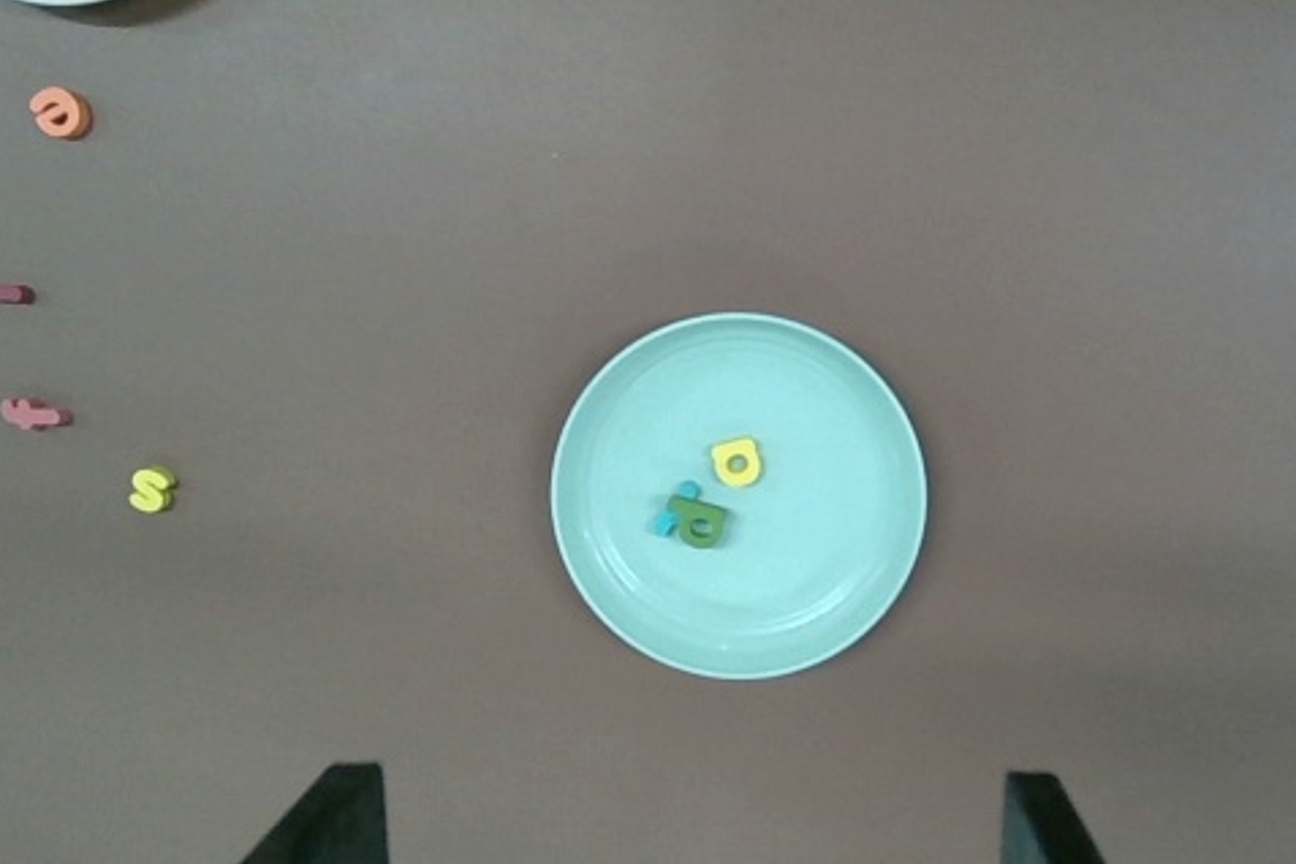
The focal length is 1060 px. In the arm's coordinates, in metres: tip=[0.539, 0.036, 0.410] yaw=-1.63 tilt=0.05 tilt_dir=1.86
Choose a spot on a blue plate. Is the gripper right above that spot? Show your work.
Blue plate: pixel (811, 558)
Where the gripper would land: (783, 420)
Gap right in the image ~ 0.015 m
Gap up in the image ~ -0.077 m
Image right, in the arm's axes = (cos(yaw), sin(yaw)) = (cos(-1.63), sin(-1.63)) = (-0.059, -0.998)
Image up, in the arm's axes = (-sin(yaw), cos(yaw)) = (0.998, -0.059)
Move = gap right * image right + gap up * image up = 0.015 * (-0.059, -0.998) + (-0.077) * (0.998, -0.059) = (-0.078, -0.010) m
New position = tip + move = (0.539, 0.036) + (-0.078, -0.010) = (0.461, 0.026) m
Length of the move = sqrt((-0.078)**2 + (-0.010)**2) = 0.079 m
Lined up (within 0.02 m)? 0.079 >= 0.02, so no
